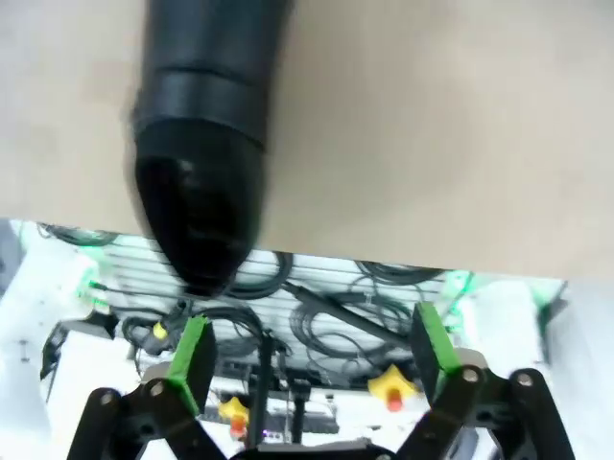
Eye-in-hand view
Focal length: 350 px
In this image, is point [354, 166] over 10cm away from the camera? Write 1 for yes and 0 for no.

1

In this image, is point [446, 368] over 6.8cm away from the camera? Write 1 for yes and 0 for no.

1

In this image, is point [414, 200] over 54cm away from the camera? Write 1 for yes and 0 for no.

0

In this image, is point [27, 311] over 20cm away from the camera? Write 1 for yes and 0 for no.

1

In this image, is point [545, 74] over 10cm away from the camera? Write 1 for yes and 0 for no.

1

In this image, is point [94, 439] over 13cm away from the camera? Write 1 for yes and 0 for no.

0

Say the depth of point [534, 81]. I need it in cm.

18.4

How far does point [27, 311] sit from point [94, 439] (cm)?

53.7

